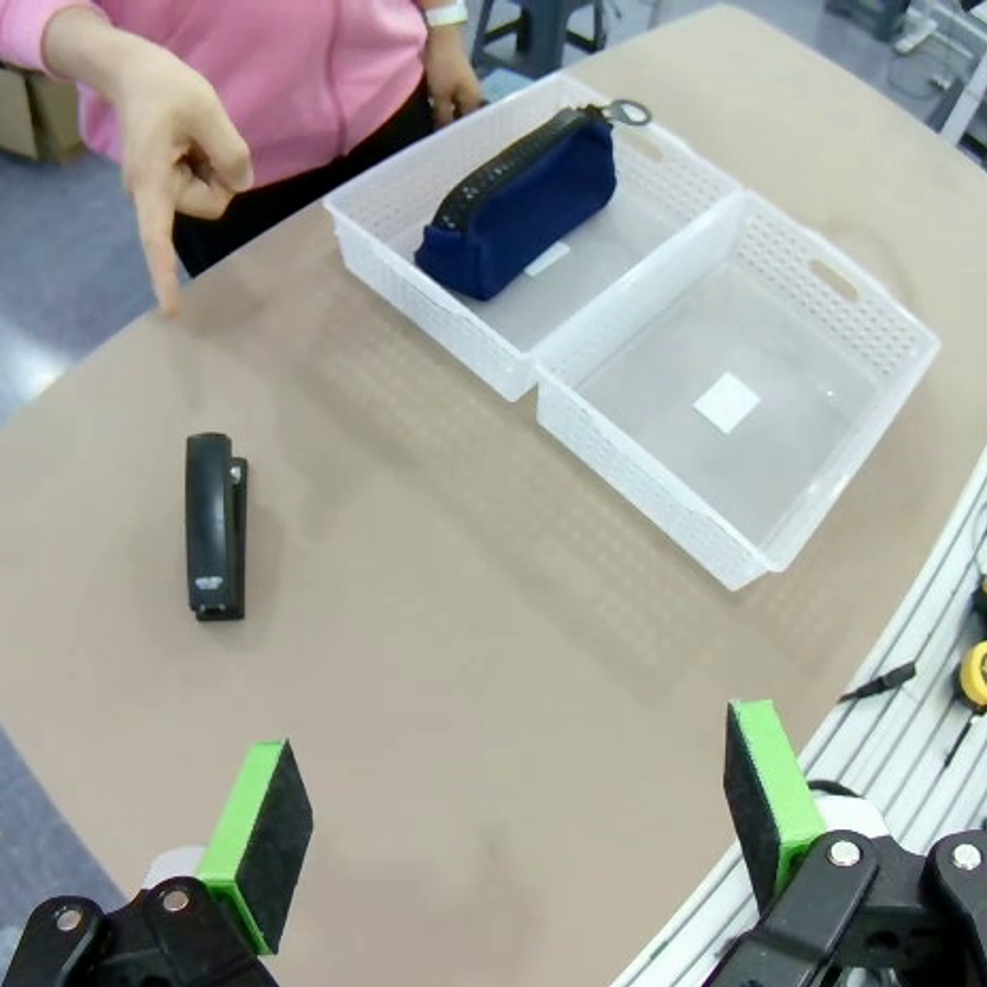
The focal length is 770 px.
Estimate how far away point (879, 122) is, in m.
0.791
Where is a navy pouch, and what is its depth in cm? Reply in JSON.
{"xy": [520, 201], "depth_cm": 58.0}
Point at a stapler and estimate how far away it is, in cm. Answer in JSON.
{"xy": [213, 528], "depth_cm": 47.1}
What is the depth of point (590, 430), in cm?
51.3
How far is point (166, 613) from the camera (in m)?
0.495
